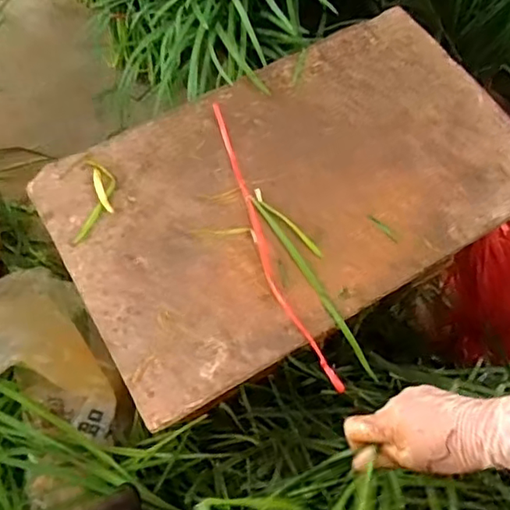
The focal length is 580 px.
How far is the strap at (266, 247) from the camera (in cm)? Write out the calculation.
Opposite edges: (213, 107), (339, 393)
True size ≈ 30.5 cm
Apparent size = √((339 - 213)² + (393 - 107)²) = 313 px
Depth = focal length · true size / apparent size = 580 · 30.5 / 313 = 56.5 cm
